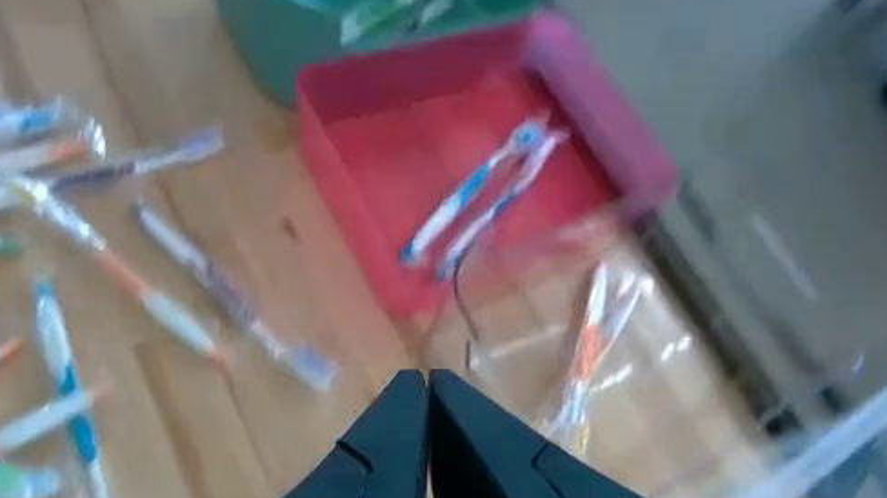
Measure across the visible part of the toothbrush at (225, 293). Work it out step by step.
Real size ≈ 17.6 cm
Edge pixels: (137, 216), (330, 385)
Apparent size = √((330 - 137)² + (385 - 216)²) = 257 px
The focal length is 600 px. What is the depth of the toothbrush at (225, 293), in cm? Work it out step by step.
Distance = focal length · real size / apparent size = 600 · 17.6 / 257 = 41.1 cm
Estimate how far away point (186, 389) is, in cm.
37.1
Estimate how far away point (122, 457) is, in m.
0.346
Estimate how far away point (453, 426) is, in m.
0.085
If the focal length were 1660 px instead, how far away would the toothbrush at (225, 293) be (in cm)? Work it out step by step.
Distance = focal length · real size / apparent size = 1660 · 17.6 / 257 = 113.7 cm
